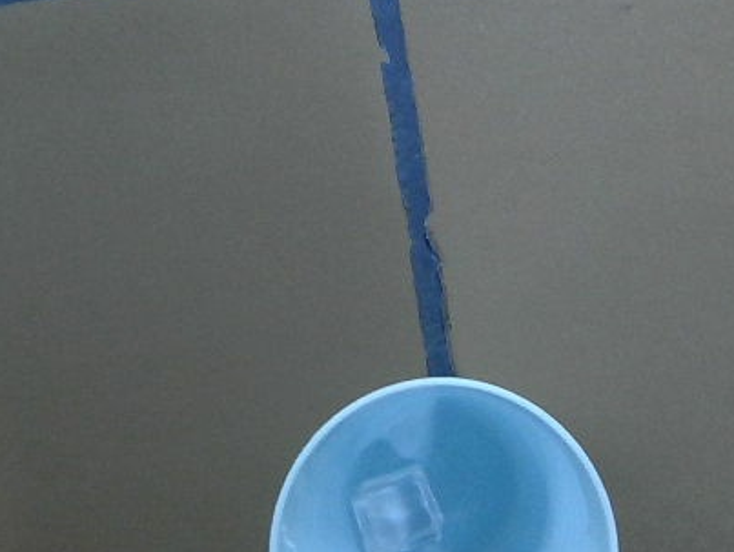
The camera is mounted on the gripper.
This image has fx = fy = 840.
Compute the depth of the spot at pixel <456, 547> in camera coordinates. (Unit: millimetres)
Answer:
It's 261mm away.
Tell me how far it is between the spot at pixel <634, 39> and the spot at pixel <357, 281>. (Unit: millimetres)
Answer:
Roughly 123mm in a straight line.
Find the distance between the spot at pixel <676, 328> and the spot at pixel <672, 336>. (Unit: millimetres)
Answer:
It comes to 3mm.
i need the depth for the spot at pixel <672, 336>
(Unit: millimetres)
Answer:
The camera is 270mm from the spot at pixel <672, 336>.
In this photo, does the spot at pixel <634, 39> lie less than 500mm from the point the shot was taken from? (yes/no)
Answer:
Yes
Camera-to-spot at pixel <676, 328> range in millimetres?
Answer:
The camera is 270mm from the spot at pixel <676, 328>.
